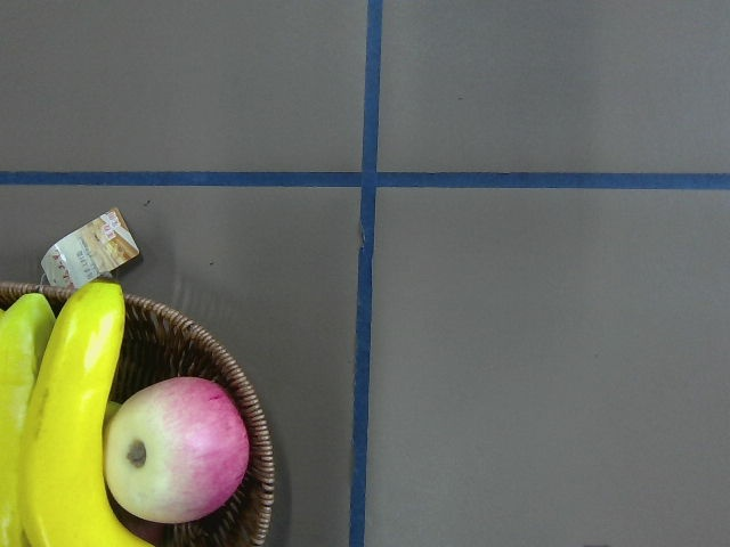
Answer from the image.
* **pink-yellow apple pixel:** (177, 450)
